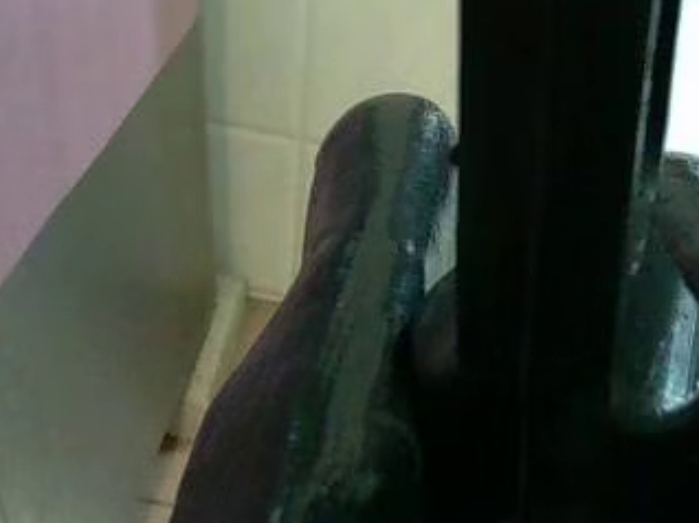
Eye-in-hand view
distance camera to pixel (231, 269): 107.2 cm
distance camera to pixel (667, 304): 6.3 cm
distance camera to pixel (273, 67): 88.6 cm
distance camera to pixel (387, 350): 6.3 cm
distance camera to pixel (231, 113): 93.2 cm
